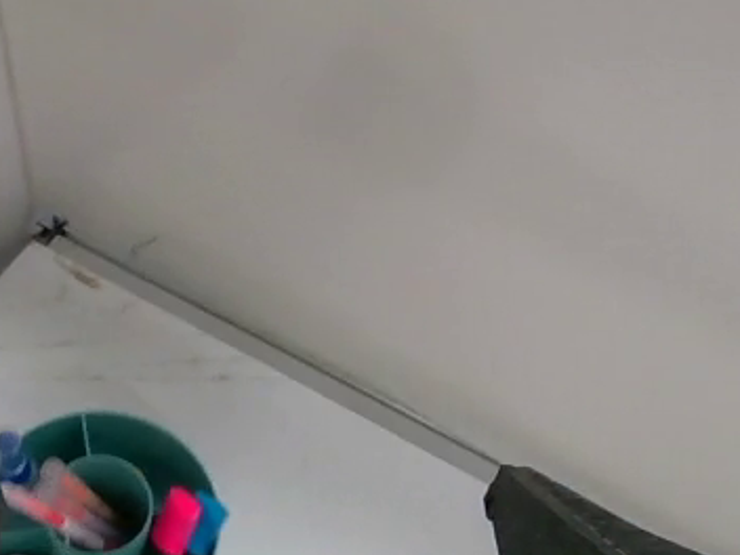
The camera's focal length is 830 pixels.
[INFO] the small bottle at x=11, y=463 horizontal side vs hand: Left
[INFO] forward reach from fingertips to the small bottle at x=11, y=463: 174 mm
